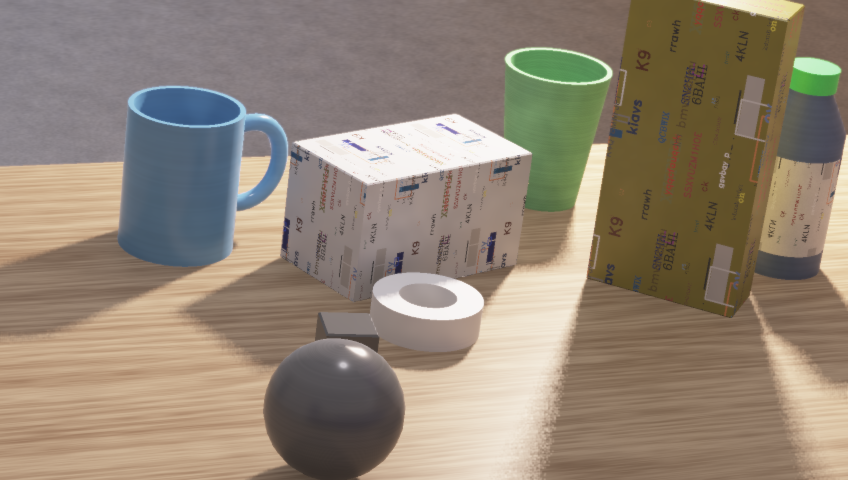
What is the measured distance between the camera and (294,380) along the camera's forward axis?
1.080m

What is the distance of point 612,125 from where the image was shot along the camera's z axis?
133.3cm

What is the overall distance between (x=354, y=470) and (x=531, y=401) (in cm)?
15.5

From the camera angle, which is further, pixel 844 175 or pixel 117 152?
pixel 117 152

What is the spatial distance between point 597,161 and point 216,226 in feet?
1.096

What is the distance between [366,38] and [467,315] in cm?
255.4

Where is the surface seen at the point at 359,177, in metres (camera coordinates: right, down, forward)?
(-0.035, -0.034, 1.279)

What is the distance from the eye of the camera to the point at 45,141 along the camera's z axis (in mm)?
3195

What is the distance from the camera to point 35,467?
1.087 metres

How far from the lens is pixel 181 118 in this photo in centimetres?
134.7

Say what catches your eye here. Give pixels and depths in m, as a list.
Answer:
- mug (189, 174): 1.295 m
- box (694, 148): 1.318 m

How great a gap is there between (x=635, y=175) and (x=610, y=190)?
18 millimetres

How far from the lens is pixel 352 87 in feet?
11.656

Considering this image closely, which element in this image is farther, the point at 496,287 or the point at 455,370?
the point at 496,287

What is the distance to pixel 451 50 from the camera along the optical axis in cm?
377.7

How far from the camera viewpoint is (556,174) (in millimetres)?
1448

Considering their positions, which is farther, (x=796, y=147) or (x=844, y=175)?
(x=844, y=175)

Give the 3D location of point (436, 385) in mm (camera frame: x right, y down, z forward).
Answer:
(6, 75, 1217)
